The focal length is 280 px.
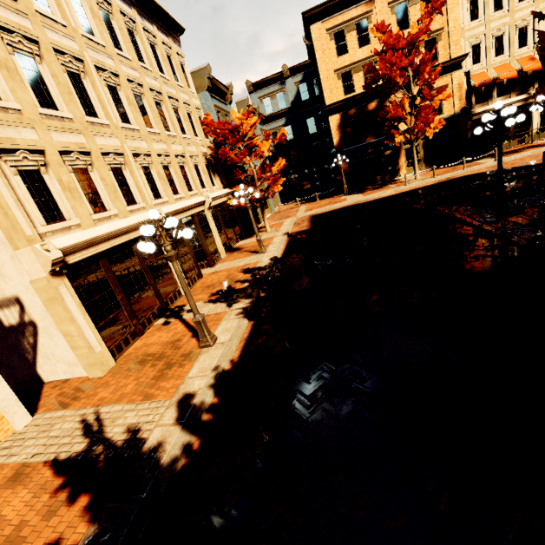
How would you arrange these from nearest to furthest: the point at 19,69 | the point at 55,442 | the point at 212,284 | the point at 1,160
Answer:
the point at 55,442 < the point at 1,160 < the point at 19,69 < the point at 212,284

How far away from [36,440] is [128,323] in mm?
3704

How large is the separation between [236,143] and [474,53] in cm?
2185

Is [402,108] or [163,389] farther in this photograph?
[402,108]

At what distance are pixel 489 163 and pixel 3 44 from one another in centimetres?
2560

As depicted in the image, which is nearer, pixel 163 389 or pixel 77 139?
pixel 163 389

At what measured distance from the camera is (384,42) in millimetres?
18332

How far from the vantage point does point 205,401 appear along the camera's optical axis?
538cm

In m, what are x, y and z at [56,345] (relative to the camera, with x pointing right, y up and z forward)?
(-5.98, -2.03, 7.63)

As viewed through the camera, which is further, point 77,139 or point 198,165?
point 198,165

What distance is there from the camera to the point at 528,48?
22.1 metres

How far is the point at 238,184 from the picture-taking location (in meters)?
20.3

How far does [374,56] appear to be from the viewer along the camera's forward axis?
76.8ft

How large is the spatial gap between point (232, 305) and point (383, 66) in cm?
1997

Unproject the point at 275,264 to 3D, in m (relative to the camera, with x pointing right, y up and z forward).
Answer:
(0.12, 0.39, 12.92)

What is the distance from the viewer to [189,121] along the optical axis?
16.2m

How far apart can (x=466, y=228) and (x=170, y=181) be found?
1259 centimetres

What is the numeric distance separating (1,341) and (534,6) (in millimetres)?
37663

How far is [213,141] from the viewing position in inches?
753

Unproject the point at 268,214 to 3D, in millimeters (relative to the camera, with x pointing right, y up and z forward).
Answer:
(-449, 6090, 29264)

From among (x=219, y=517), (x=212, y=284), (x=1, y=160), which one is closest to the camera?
(x=219, y=517)

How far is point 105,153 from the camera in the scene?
9554 millimetres

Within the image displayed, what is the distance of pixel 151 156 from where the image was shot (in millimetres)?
11982
